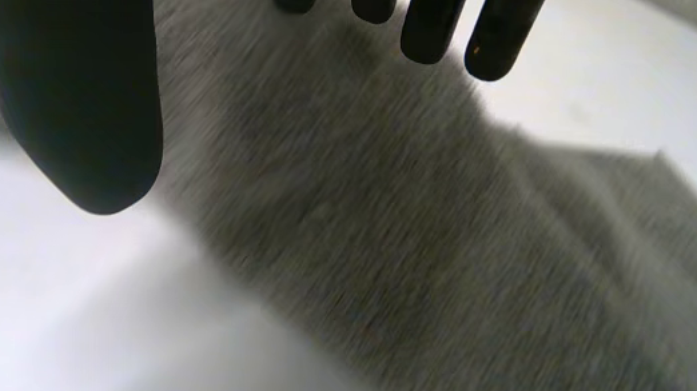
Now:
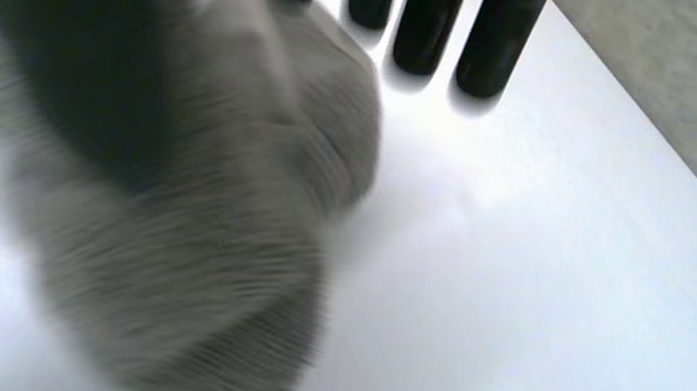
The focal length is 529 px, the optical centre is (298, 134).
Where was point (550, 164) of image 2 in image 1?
[620, 69]
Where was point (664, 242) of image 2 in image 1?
out of view
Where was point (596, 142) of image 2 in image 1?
[643, 43]
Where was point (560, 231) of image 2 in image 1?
[663, 120]
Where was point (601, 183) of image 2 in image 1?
[670, 74]
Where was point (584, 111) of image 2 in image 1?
[618, 22]
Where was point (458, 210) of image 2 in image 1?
[570, 122]
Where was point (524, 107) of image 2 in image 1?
[568, 29]
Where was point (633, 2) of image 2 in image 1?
out of view
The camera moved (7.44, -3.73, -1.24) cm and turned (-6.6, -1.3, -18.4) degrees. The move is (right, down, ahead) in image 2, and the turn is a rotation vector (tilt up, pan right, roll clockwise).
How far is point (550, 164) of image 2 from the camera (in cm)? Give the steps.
Same point in image 1: (620, 69)
Lens distortion: small
With the camera's turn undone = (620, 69) rotated by (6.6, 1.3, 18.4) degrees = (654, 116)
Parallax in x = 654 - 550 = 104 px
Pixels from centre = 654 - 298 = 356 px
Depth = (focal length × move right - pixels from centre × move ahead) / parallax = (529 × 7.44 - 356 × (-1.24)) / 104 = (3935.76 - (-441.44)) / 104 = 4377.2 / 104 = 42.1 cm
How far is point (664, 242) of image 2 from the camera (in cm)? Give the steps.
Same point in image 1: out of view, so can't triangulate
Estimated depth ≈ 43.4 cm
